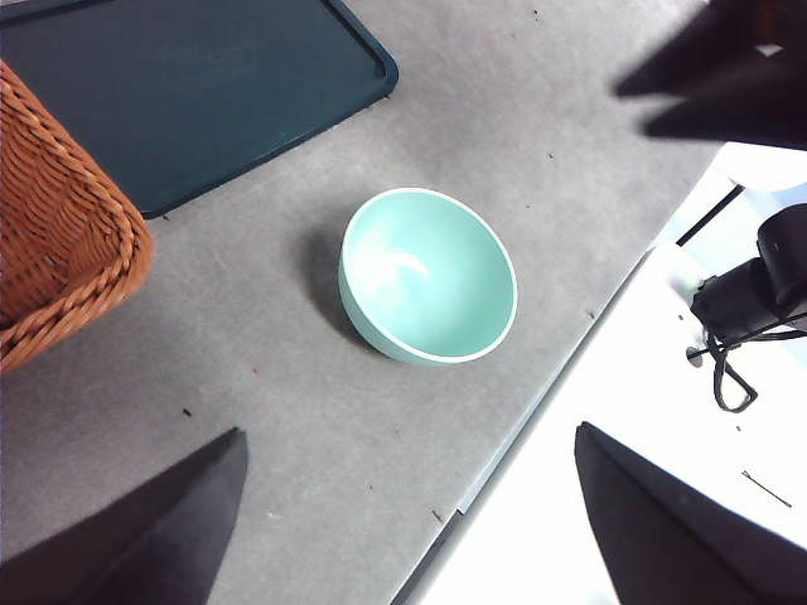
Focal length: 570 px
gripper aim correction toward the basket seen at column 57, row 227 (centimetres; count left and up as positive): [18.3, 0.4]
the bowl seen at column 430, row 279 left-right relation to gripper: right
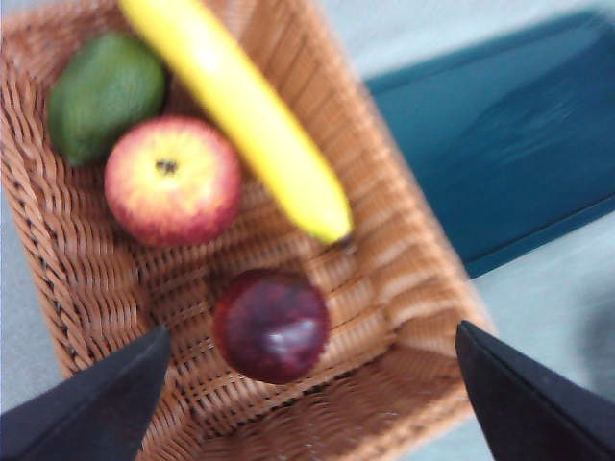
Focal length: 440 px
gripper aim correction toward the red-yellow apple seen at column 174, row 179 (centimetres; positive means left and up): [7.1, 1.9]
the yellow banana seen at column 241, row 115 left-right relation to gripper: left
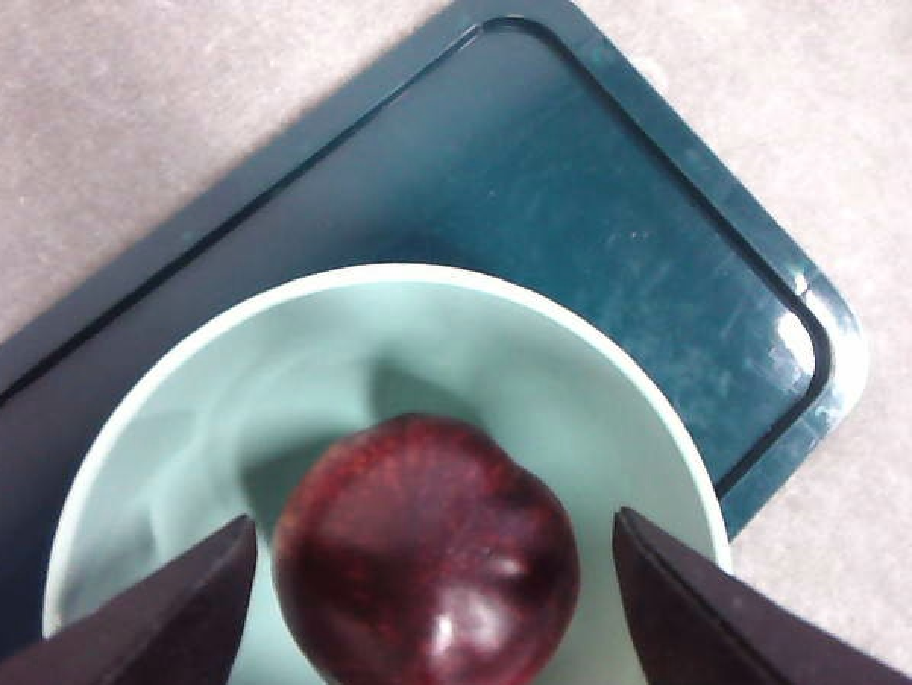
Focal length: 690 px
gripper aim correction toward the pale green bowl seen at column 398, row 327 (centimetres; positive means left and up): [1.0, 2.5]
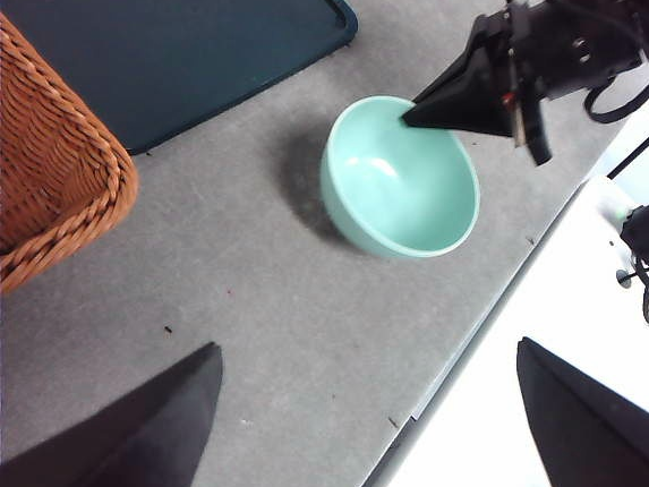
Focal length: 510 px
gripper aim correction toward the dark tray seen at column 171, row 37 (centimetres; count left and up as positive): [15.1, 7.1]
